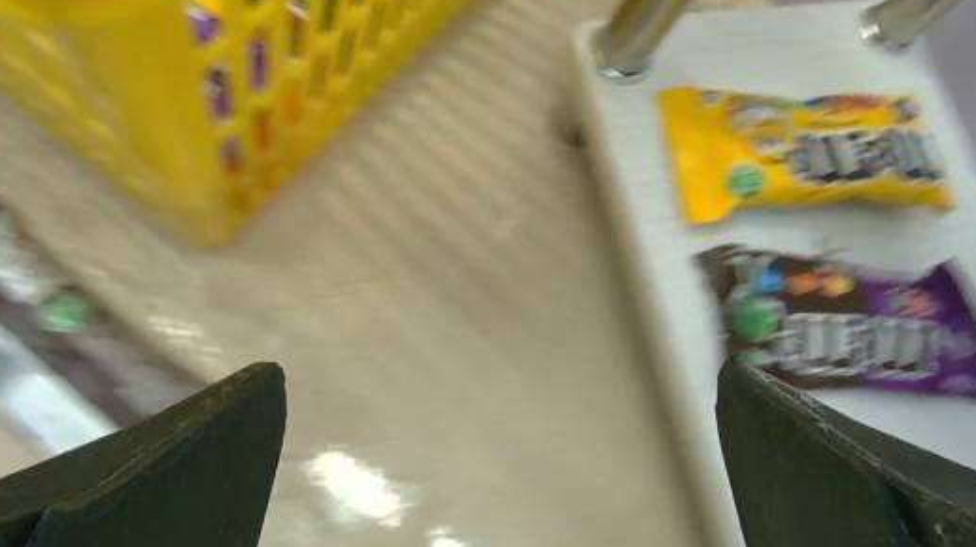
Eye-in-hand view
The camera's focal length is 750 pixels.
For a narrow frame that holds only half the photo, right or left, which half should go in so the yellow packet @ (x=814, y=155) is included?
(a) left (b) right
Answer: (b)
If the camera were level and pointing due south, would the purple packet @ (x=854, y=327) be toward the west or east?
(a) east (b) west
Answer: (b)
